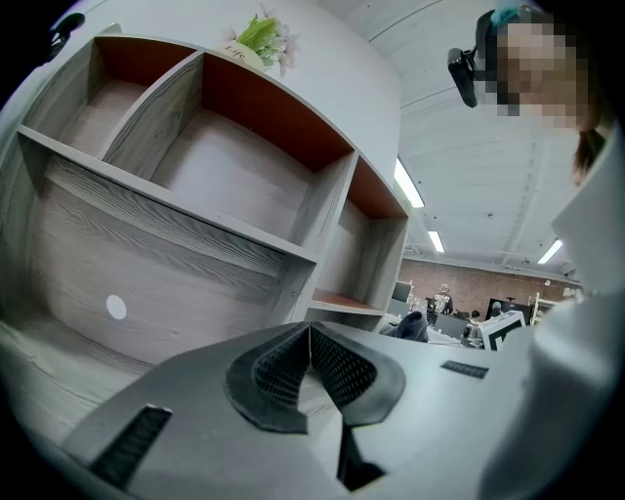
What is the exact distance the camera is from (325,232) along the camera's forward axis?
0.717ft

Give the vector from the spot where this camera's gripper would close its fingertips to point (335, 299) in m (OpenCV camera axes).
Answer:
(0.047, 0.050, 0.185)

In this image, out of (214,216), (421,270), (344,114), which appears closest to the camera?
(214,216)

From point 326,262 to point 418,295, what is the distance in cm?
466.5

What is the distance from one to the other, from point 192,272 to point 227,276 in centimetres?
6.2

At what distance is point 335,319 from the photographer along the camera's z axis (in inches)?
16.43

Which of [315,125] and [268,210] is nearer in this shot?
[315,125]

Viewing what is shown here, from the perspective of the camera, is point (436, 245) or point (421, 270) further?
point (421, 270)

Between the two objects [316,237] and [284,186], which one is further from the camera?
[284,186]

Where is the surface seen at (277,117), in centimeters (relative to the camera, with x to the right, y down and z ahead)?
(-5.5, -23.3, 20.5)

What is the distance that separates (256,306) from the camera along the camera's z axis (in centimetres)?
28.4

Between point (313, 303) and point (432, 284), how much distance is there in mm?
4798

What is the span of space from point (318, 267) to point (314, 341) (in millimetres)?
120

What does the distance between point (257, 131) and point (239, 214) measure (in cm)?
18.0

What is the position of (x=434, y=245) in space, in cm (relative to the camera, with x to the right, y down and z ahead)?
(335.9, -11.2, 326.9)

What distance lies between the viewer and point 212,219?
0.433 feet

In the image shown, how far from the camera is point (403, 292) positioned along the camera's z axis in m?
2.01

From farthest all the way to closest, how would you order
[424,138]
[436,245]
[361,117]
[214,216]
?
[436,245] > [424,138] > [361,117] > [214,216]

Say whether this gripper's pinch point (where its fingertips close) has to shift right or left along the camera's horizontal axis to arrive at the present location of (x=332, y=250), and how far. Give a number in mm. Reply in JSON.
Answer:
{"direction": "right", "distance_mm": 55}

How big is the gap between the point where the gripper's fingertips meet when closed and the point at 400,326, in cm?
15.0

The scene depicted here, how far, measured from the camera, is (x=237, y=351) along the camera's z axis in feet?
0.21

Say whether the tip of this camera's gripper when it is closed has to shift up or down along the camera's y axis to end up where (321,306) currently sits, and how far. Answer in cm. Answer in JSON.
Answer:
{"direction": "down", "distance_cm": 3.3}

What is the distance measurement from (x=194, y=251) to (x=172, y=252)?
40mm

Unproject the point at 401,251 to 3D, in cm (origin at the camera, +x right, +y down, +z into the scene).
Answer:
(24.7, 0.5, 35.4)

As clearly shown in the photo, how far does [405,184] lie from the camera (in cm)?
159.6

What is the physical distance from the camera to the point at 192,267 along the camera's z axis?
216 mm

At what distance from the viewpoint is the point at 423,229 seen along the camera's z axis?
2939 millimetres
